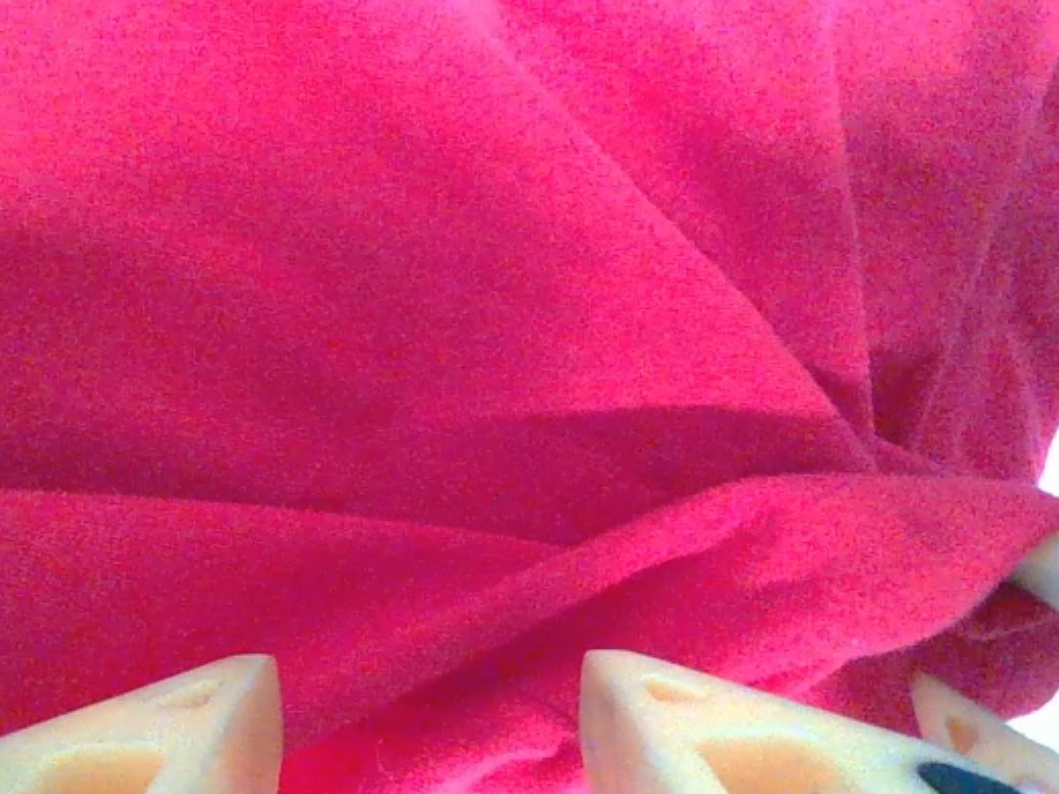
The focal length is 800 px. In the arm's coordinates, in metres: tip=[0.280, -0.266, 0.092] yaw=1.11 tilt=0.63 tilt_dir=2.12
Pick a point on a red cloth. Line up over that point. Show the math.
Red cloth: at (375, 316)
Spot straight below the gripper: (360, 636)
Error right in the picture ~ 0.008 m
Error up in the picture ~ 0.053 m
Picture right, in the arm's axes = (cos(yaw), sin(yaw)) = (cos(1.11), sin(1.11)) = (0.445, 0.896)
Picture up, in the arm's axes = (-sin(yaw), cos(yaw)) = (-0.896, 0.445)
Move = error right * picture right + error up * picture up = 0.008 * (0.445, 0.896) + 0.053 * (-0.896, 0.445) = (-0.044, 0.031) m
Target = tip + move = (0.280, -0.266) + (-0.044, 0.031) = (0.236, -0.235) m
Distance to move = sqrt((-0.044)**2 + 0.031**2) = 0.054 m
Lined up before the move (within 0.02 m)? 0.054 >= 0.02, so no
